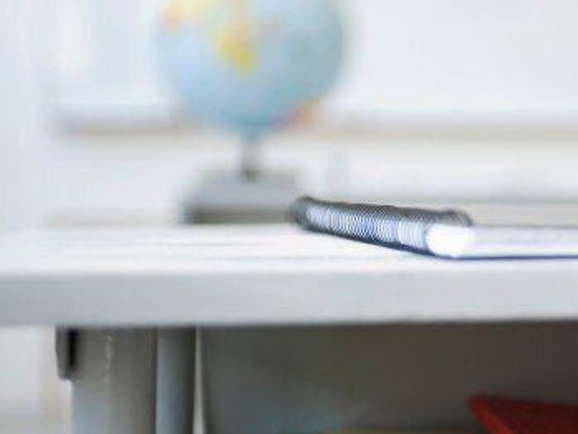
Measure the width of the notebook spiral binding at (373, 222) from the image.
0.015 m
